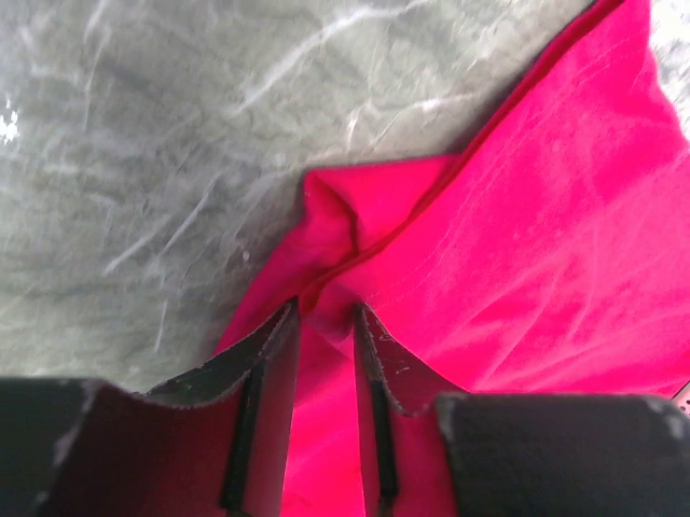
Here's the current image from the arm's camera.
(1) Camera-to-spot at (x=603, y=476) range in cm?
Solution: 3.0 cm
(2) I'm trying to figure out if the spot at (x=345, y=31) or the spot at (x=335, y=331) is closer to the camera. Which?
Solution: The spot at (x=345, y=31)
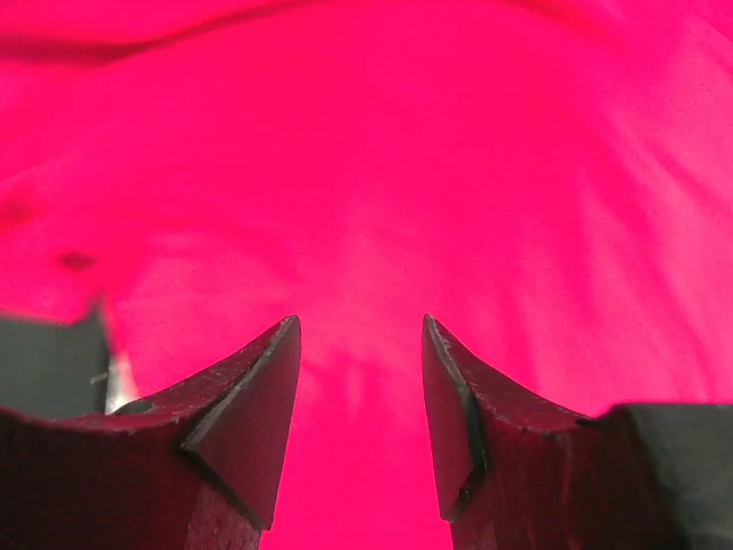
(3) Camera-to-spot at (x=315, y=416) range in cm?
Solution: 28.1 cm
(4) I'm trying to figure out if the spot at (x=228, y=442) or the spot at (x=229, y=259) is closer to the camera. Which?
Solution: The spot at (x=228, y=442)
